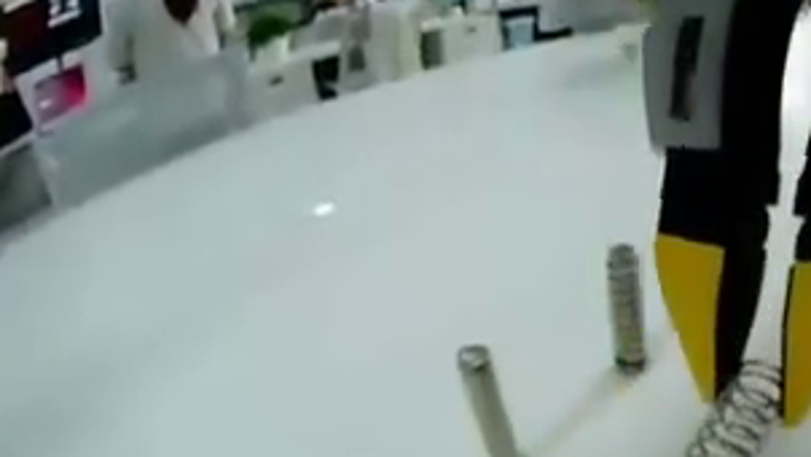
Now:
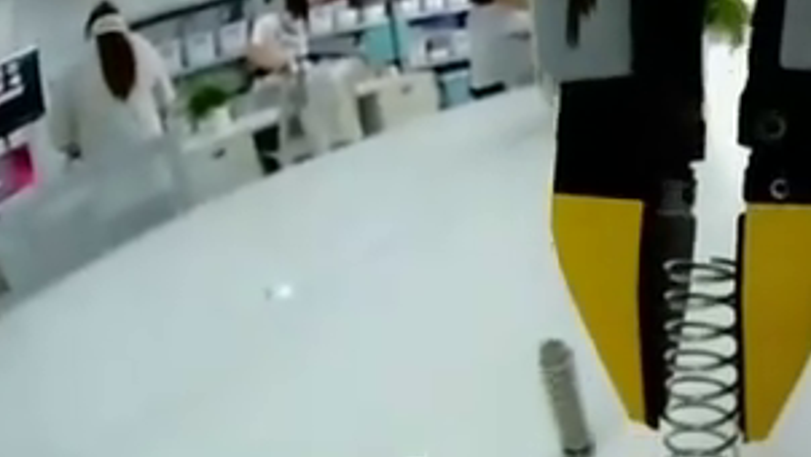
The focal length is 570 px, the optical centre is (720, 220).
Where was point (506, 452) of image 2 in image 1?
[557, 361]
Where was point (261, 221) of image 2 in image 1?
[317, 143]
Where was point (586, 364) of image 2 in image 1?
[645, 286]
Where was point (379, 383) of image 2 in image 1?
[433, 289]
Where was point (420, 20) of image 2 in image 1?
out of view
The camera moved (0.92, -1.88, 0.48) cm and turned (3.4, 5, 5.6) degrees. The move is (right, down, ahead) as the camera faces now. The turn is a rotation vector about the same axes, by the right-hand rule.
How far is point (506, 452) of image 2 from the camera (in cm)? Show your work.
Same point in image 1: (557, 361)
Lens distortion: too large to triangulate
Depth ≈ 23.1 cm
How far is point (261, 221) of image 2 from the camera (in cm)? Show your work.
Same point in image 1: (317, 143)
Lens distortion: too large to triangulate
Depth ≈ 58.8 cm
